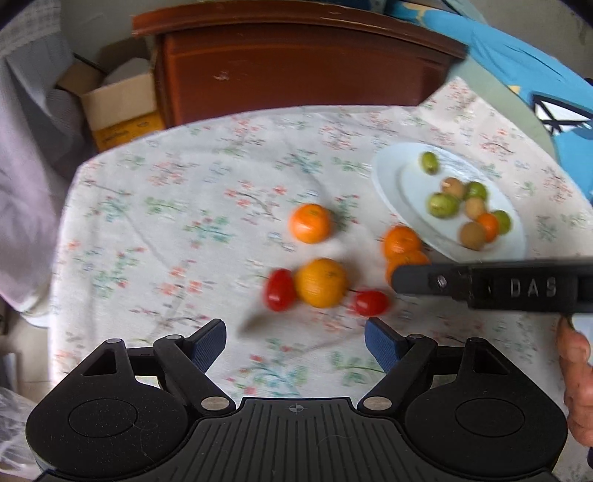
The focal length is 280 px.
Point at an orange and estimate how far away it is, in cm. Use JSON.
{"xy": [321, 283], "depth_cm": 17.4}
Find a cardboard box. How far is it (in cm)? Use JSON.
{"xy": [119, 100], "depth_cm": 31.6}
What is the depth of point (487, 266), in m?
0.09
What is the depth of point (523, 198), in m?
0.30
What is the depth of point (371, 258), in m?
0.22
